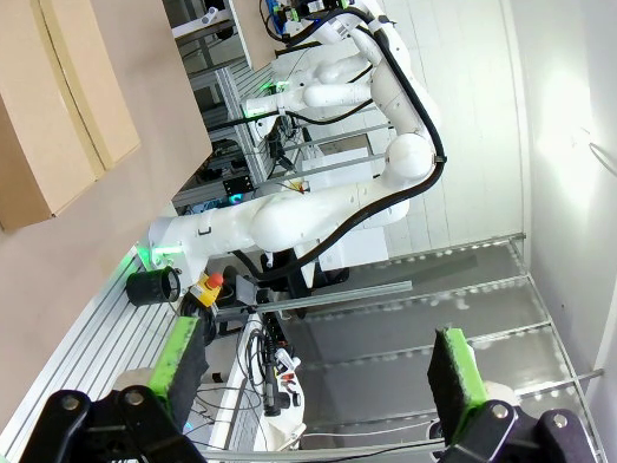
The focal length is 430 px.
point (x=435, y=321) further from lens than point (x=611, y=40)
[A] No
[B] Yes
[B] Yes
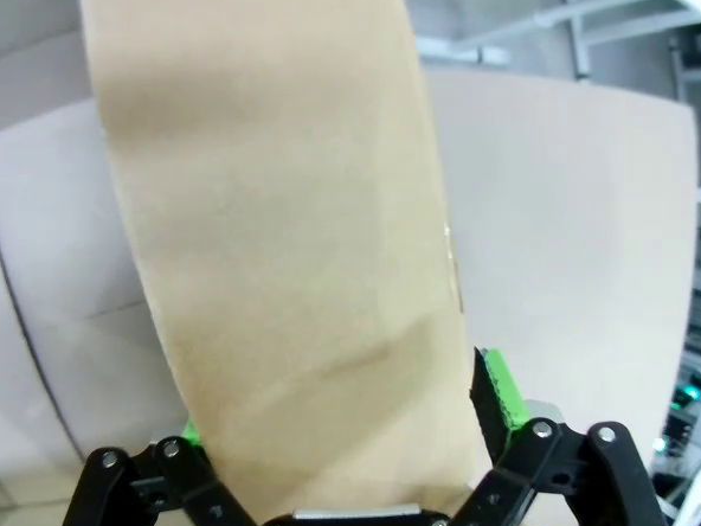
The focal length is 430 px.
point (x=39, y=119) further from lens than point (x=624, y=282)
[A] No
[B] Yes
[A] No
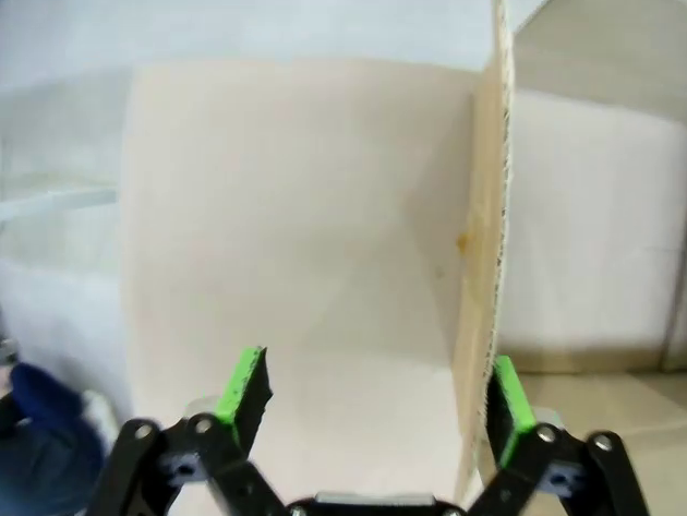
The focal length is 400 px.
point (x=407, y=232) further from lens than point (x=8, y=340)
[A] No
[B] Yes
[A] No
